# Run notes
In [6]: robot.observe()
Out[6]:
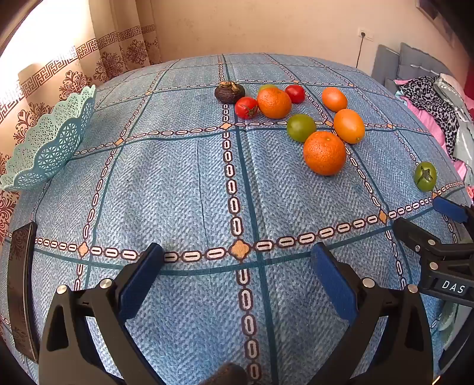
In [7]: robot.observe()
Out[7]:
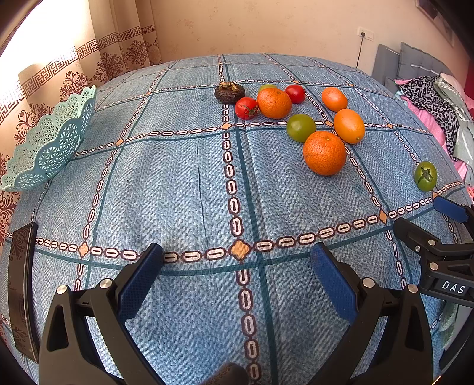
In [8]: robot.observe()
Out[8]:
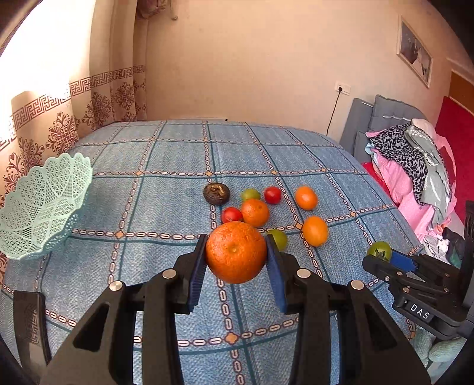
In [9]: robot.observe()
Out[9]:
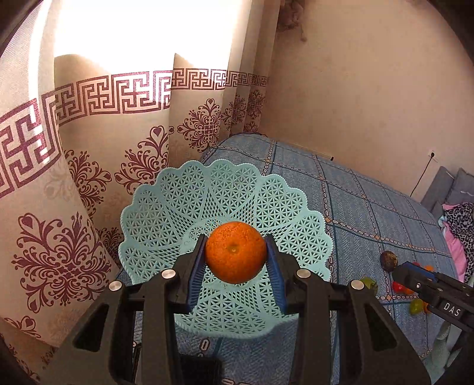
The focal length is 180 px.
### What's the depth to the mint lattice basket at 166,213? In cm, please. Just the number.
21.2

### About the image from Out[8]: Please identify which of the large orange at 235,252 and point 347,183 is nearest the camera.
large orange at 235,252

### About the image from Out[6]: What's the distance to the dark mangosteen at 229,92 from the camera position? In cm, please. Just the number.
20.3

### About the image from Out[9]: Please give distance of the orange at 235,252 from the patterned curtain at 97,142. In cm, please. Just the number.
22.6

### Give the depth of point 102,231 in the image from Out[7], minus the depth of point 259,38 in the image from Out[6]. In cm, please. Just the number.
-76.0

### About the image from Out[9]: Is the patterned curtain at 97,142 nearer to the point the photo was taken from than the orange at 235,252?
no

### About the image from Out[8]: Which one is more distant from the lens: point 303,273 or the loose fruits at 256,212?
loose fruits at 256,212

